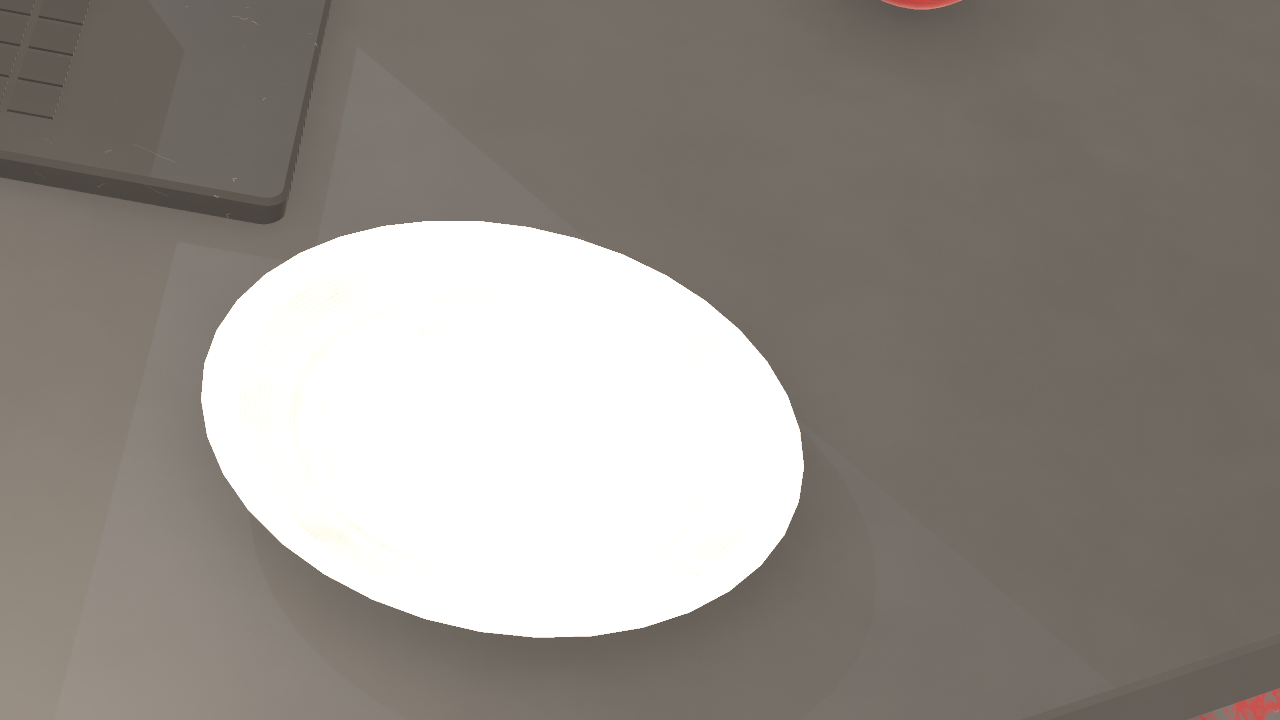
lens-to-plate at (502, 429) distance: 110.1cm.
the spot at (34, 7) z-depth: 121.2cm.
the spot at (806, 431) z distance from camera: 113.5cm.
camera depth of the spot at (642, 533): 107.6cm.
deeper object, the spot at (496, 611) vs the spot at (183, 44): The spot at (183, 44).
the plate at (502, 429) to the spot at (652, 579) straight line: 8.5cm.
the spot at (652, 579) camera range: 105.0cm.
